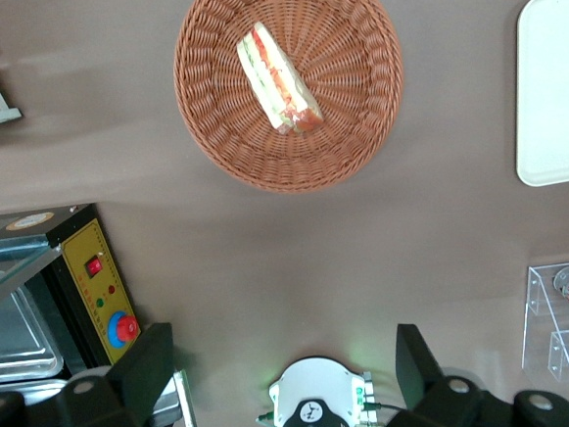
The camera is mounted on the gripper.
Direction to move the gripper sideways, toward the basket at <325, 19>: right.
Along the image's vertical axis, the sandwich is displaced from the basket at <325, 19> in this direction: down.
